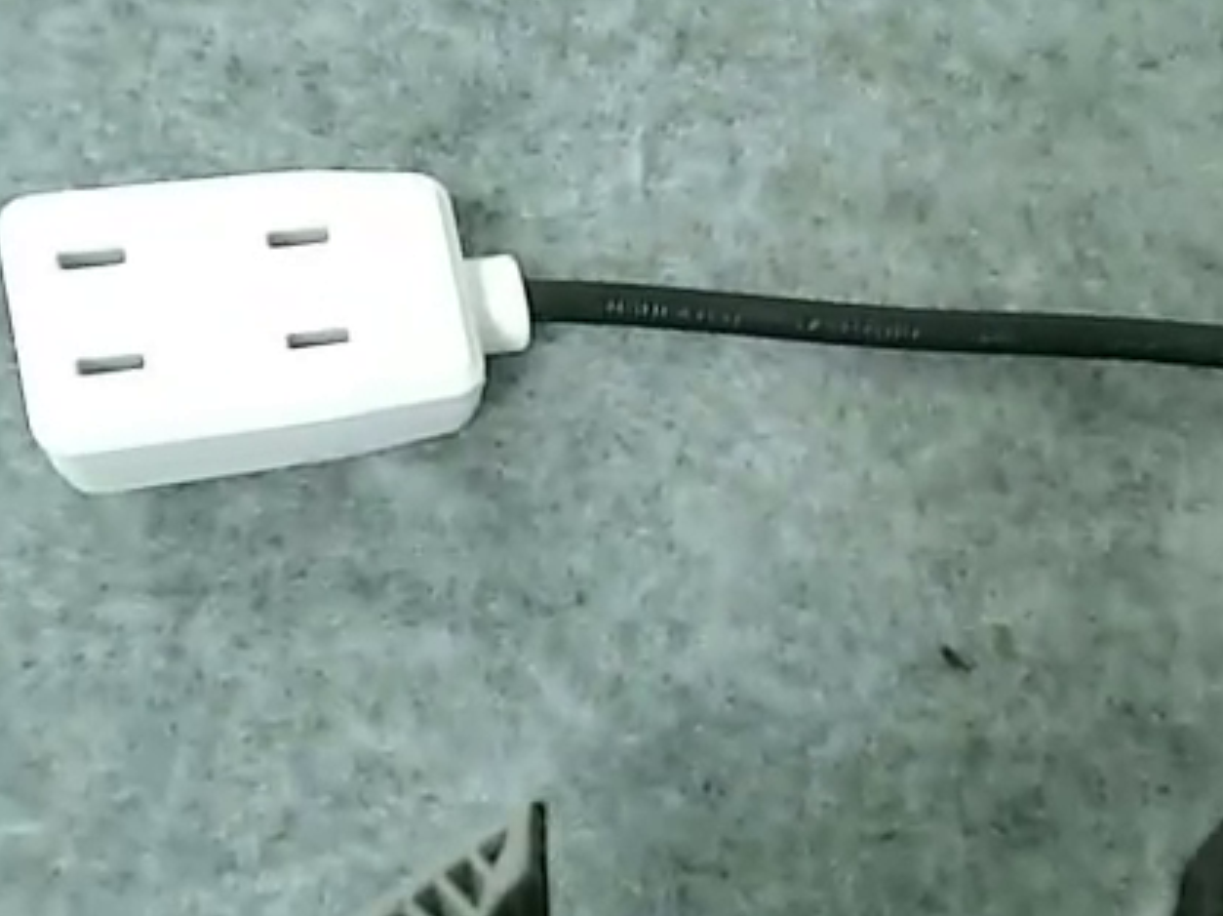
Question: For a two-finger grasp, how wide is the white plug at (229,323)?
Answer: 3.1 centimeters.

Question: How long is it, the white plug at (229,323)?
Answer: 5.6 centimeters.

